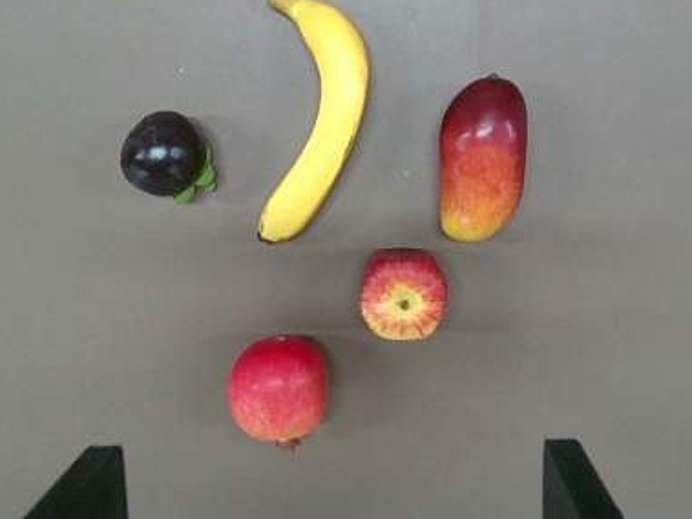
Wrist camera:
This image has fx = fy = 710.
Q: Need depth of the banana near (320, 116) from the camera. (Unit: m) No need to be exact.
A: ~0.52 metres
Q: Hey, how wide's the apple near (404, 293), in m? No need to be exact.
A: ~0.06 metres
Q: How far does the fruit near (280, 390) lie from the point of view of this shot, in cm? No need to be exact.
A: ~52 centimetres
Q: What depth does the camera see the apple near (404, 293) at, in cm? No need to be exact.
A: ~51 centimetres
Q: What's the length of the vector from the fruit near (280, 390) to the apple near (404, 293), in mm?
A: ~116 millimetres
